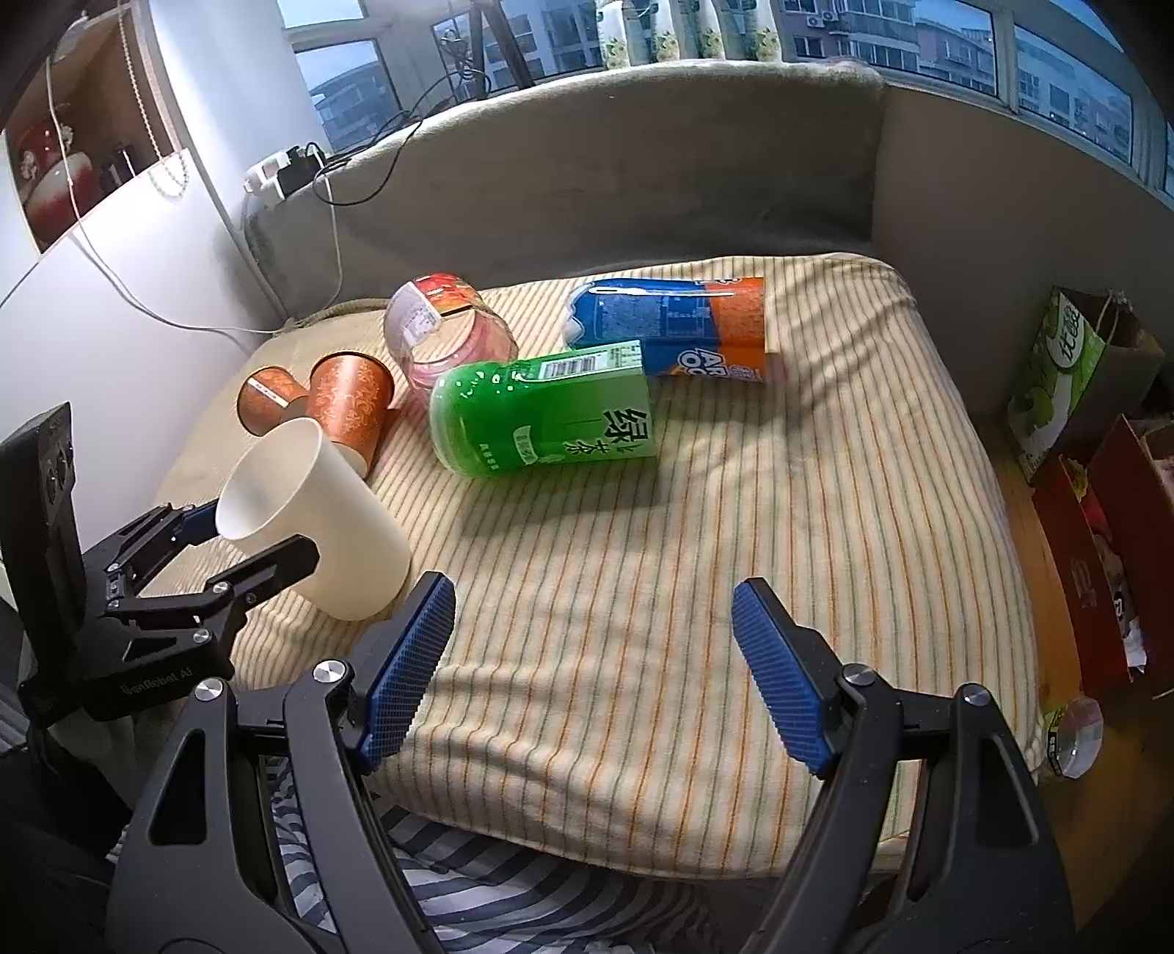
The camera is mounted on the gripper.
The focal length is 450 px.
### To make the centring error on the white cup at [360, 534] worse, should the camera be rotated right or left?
right

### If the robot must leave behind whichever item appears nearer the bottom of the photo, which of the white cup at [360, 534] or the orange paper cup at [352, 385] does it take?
the orange paper cup

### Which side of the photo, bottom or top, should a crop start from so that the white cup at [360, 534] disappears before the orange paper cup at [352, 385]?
bottom

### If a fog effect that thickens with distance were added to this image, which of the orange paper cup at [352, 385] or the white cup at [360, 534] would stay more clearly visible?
the white cup

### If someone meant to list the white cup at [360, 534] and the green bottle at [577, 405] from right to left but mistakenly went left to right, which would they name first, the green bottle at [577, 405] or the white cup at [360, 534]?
the white cup

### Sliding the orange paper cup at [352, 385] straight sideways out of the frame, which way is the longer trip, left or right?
right

